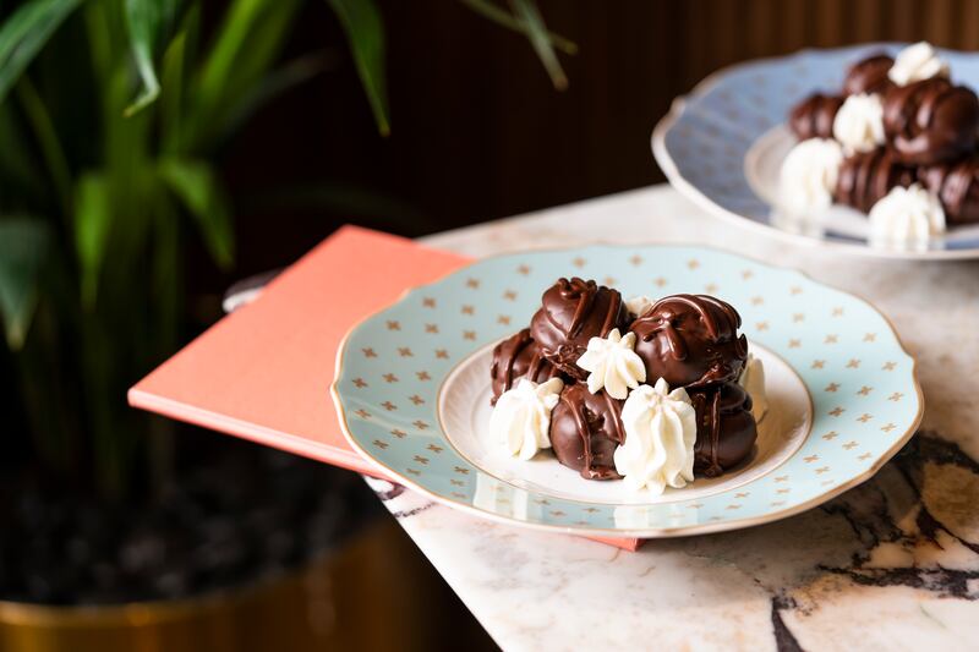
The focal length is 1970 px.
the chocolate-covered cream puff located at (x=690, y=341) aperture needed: 4.1 cm.
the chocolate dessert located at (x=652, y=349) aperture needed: 8.8 cm.
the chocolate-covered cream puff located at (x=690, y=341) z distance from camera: 68.1 cm.
